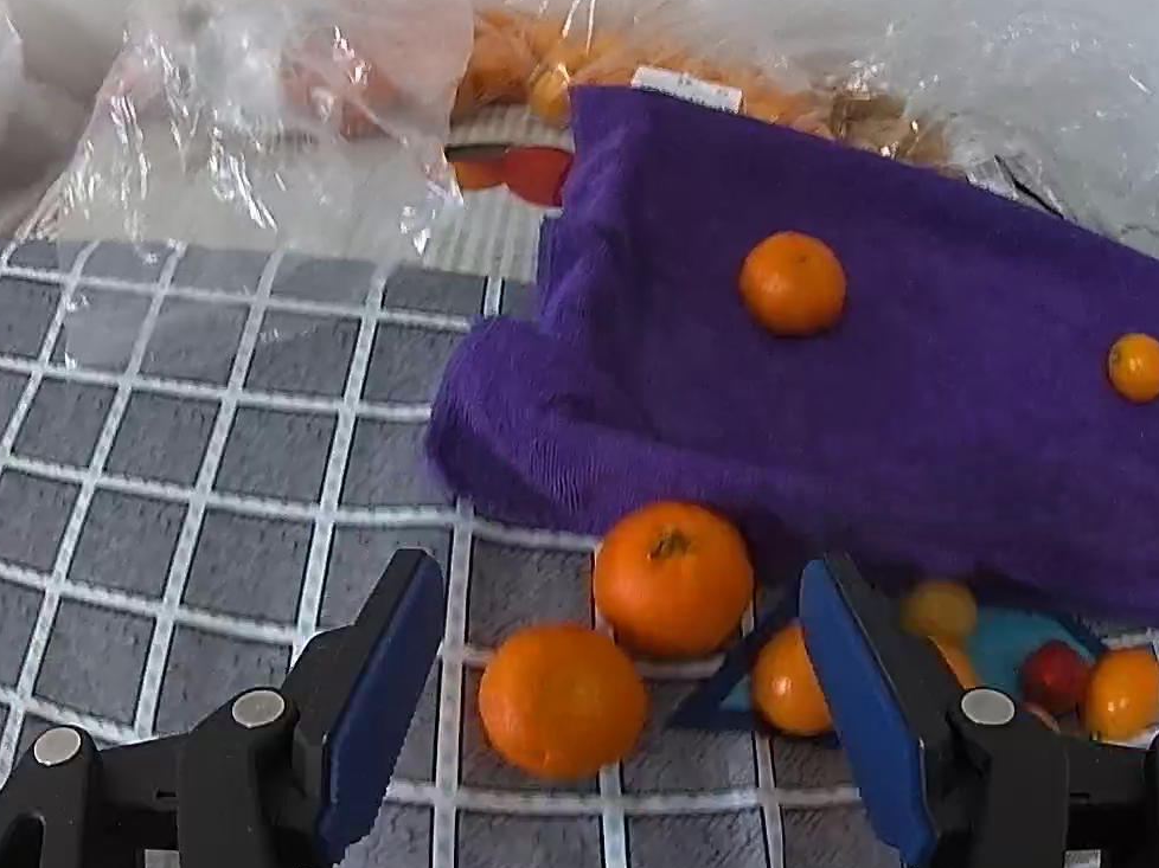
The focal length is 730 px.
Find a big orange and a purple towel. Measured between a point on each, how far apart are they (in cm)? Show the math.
Big orange: at (673, 578), depth ≈ 17.3 cm
Purple towel: at (932, 434), depth ≈ 25.6 cm
Gap in the image plane ≈ 10.7 cm
Depth gap = 25.6 - 17.3 = 8.3 cm
Distance = √(gap in the image plane² + depth gap²) = √(10.7² + 8.3²) = 13.5 cm
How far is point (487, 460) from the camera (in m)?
0.204
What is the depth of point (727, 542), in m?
0.182
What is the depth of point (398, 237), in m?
0.259
